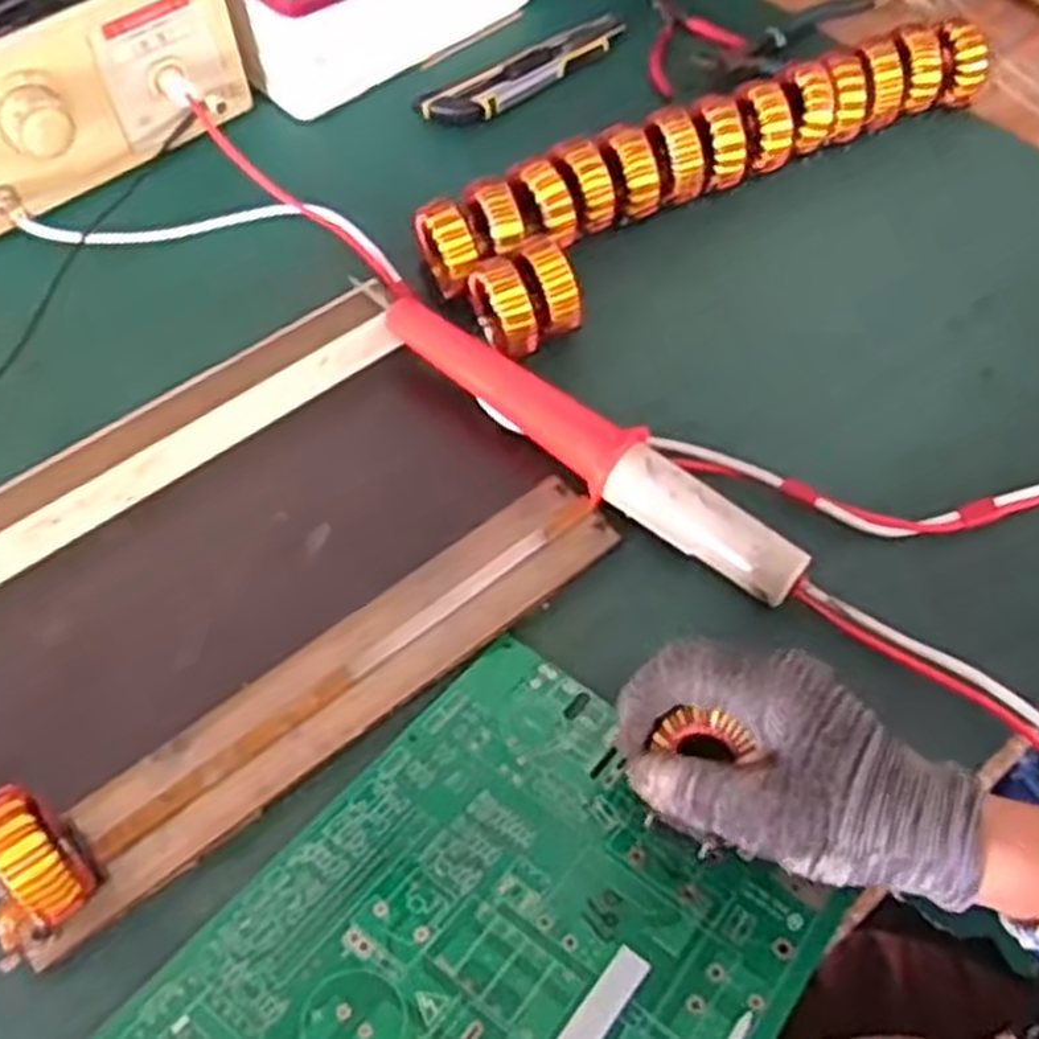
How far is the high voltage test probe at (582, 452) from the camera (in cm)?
51.1
